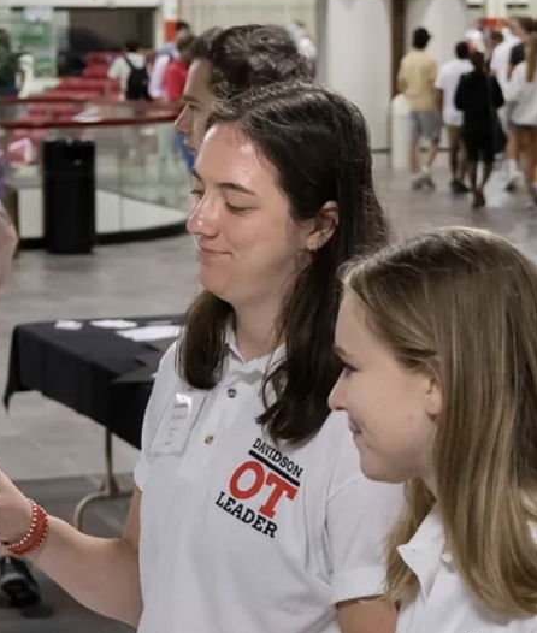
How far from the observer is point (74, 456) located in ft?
25.1

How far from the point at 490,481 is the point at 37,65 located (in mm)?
24562

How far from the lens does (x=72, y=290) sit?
12.3m

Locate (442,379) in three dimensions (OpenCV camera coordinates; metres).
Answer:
(0.16, 0.06, 1.59)

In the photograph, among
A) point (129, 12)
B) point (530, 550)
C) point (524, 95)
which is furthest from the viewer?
point (129, 12)

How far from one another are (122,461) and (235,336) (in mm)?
5500

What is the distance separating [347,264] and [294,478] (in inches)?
10.2

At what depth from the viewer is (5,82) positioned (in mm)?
14534

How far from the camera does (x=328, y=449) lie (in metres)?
2.05

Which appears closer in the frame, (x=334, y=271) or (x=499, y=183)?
(x=334, y=271)

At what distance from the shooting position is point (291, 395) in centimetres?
209

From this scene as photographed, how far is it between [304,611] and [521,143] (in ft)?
50.9

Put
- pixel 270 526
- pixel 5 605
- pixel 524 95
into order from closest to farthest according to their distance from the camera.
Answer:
pixel 270 526 < pixel 5 605 < pixel 524 95

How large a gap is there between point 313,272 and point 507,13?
26.4 meters

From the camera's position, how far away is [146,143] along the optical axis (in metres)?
14.5

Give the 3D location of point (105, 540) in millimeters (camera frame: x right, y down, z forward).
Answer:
(-231, 318, 2526)

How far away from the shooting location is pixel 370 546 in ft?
6.53

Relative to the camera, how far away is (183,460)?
7.20 ft

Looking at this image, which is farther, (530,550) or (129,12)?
(129,12)

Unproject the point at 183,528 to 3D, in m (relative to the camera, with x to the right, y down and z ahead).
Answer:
(-0.10, 0.26, 2.14)

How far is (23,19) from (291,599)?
77.5ft

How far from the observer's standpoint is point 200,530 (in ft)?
6.96

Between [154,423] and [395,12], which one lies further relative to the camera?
[395,12]
